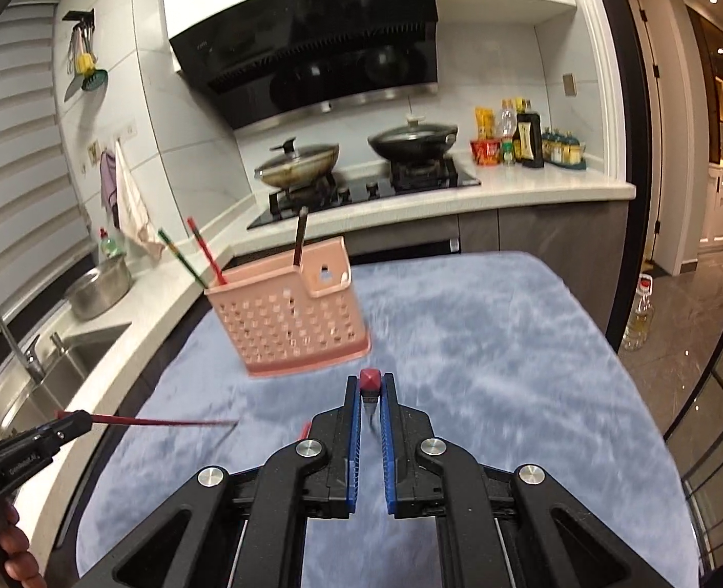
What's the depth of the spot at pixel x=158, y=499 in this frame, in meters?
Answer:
~0.258 m
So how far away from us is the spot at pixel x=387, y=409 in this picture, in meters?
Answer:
~0.098 m
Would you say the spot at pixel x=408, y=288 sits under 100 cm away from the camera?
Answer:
yes
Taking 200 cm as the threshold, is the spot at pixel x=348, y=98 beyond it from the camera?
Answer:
no
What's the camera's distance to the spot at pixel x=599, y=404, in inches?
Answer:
~9.6 in
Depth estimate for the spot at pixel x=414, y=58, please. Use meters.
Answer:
~0.950 m
